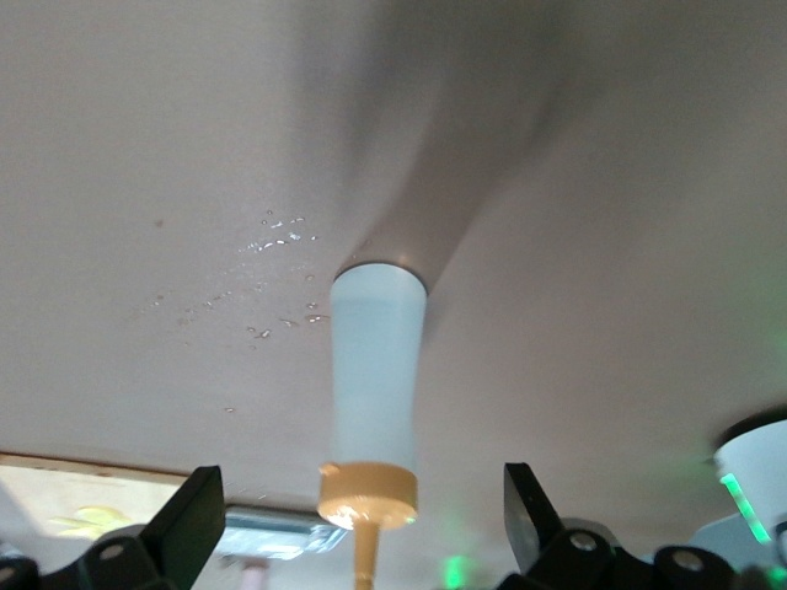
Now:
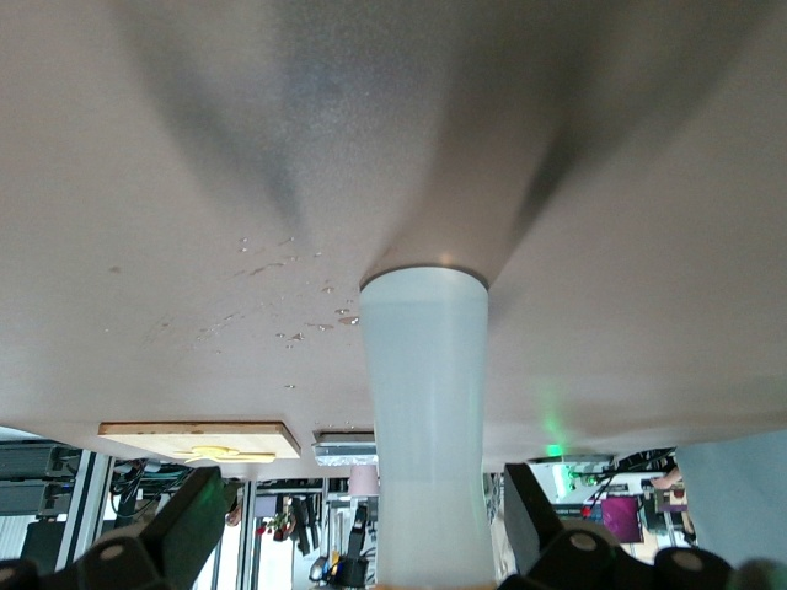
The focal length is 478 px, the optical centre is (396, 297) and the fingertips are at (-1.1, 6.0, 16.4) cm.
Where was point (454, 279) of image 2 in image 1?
[405, 279]
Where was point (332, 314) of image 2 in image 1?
[303, 307]
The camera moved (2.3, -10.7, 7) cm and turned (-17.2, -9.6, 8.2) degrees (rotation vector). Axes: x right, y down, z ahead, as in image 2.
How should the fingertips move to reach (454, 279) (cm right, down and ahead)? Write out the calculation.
Same point in image 1: (405, 279)
Lens distortion: small
Without the rotation = (405, 279) rotated by (17.2, 9.6, -8.2) degrees = (476, 120)
Disparity in y = 120 − 279 = -159 px
Pixels from centre = 120 − 297 = -177 px
Depth = (focal length × move down − pixels from centre × move ahead) / disparity = (478 × (-10.7) − (-177) × 7) / (-159) = (-5114.6 − (-1239)) / (-159) = -3875.6 / (-159) = 24.4 cm
Right of the camera = (x − centre x) × depth / focal length = (454 − 396) × 24.4 / 478 = 3.0 cm
Down from the camera = (y − centre y) × depth / focal length = (279 − 297) × 24.4 / 478 = -0.9 cm
From the fingertips = (right, down, depth) − fingertips = (3.0, -0.9, 24.4) − (-1.1, 6.0, 16.4) = (4.1, -6.9, 8.0) cm
If I closed now, would that point be between the fingertips? no
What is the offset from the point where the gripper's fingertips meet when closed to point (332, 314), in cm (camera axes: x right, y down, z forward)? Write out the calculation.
Same point in image 1: (303, 307)
Lens distortion: small
Without the rotation = (303, 307) rotated by (17.2, 9.6, -8.2) degrees = (375, 169)
Disparity in y = 169 − 314 = -145 px
Pixels from centre = 169 − 297 = -128 px
Depth = (focal length × move down − pixels from centre × move ahead) / disparity = (478 × (-10.7) − (-128) × 7) / (-145) = (-5114.6 − (-896)) / (-145) = -4218.6 / (-145) = 29.1 cm
Right of the camera = (x − centre x) × depth / focal length = (332 − 396) × 29.1 / 478 = -3.9 cm
Down from the camera = (y − centre y) × depth / focal length = (314 − 297) × 29.1 / 478 = 1.0 cm
From the fingertips = (right, down, depth) − fingertips = (-3.9, 1.0, 29.1) − (-1.1, 6.0, 16.4) = (-2.8, -5.0, 12.7) cm
If I closed now, would that point be between the fingertips? no
